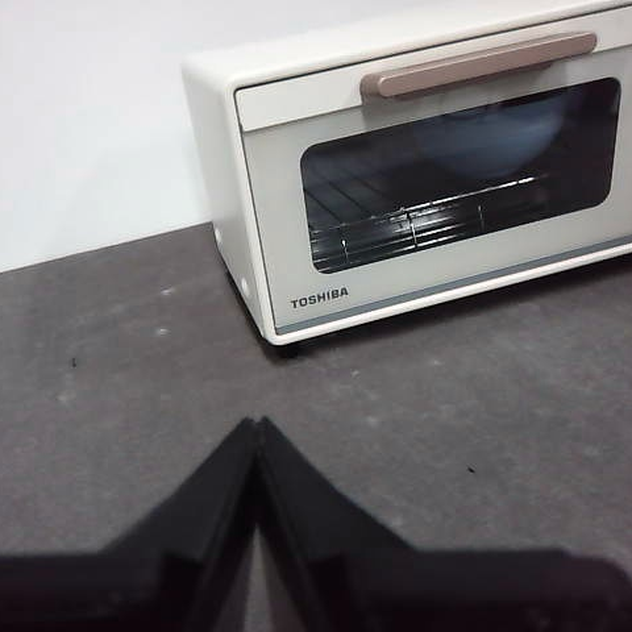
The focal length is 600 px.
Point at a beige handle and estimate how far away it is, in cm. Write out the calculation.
Pixel: (541, 52)
Endpoints: (361, 90), (595, 40)
Size in the image = √((595 - 361)² + (90 - 40)²) = 239 px
Physical size ≈ 13.9 cm
Distance = focal length · physical size / size in the image = 600 · 13.9 / 239 = 34.9 cm
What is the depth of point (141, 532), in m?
0.09
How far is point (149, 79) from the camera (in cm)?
64.4
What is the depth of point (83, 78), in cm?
62.8
